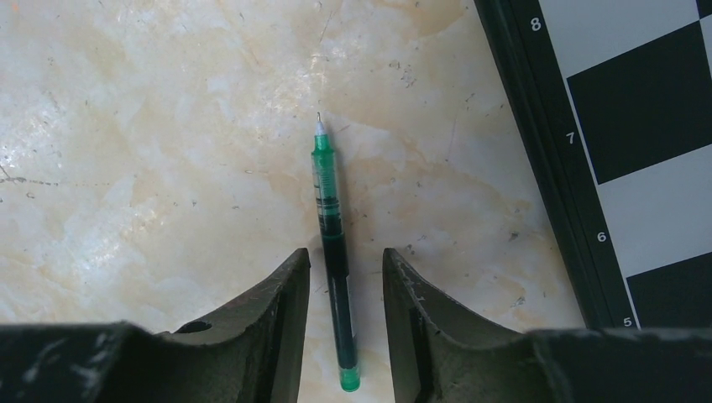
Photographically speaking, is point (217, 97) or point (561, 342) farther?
point (217, 97)

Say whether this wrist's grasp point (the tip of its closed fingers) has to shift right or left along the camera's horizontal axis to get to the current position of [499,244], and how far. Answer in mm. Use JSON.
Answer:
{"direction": "right", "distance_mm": 62}

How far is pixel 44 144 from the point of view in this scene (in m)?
0.154

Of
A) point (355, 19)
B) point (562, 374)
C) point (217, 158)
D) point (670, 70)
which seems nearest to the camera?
point (562, 374)

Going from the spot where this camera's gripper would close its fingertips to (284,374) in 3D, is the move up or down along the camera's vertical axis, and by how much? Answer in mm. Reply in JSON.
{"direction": "down", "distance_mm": 21}

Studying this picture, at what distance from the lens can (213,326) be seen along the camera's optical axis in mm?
71

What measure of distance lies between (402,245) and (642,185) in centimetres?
8.3

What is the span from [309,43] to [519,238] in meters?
0.109

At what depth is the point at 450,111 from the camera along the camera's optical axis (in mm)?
132

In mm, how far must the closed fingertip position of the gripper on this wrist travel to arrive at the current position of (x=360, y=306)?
28

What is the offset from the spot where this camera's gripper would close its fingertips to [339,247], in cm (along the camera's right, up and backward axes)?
(-0.3, 0.3, 0.2)

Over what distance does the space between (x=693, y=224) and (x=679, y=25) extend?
2.39 inches

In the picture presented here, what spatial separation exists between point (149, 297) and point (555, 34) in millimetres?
194

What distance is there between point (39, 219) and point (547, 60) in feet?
0.710

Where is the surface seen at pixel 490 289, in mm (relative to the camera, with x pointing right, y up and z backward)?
(56, -36, -152)

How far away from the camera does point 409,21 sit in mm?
124

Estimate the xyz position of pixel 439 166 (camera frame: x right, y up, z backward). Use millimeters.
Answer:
(32, 14, -138)

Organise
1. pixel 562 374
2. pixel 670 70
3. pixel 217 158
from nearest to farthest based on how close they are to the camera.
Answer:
pixel 562 374 < pixel 670 70 < pixel 217 158

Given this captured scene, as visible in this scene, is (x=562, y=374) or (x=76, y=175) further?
(x=76, y=175)

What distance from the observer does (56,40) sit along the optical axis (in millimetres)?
139

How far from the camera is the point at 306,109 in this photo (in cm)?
13.7

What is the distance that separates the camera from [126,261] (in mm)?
168

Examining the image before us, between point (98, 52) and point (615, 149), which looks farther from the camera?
point (98, 52)

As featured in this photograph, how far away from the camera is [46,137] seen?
0.152 m

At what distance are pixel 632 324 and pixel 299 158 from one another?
5.35 inches

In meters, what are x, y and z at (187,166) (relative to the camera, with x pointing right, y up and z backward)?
(-0.070, 0.015, -0.149)

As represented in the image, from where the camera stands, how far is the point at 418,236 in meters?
0.148
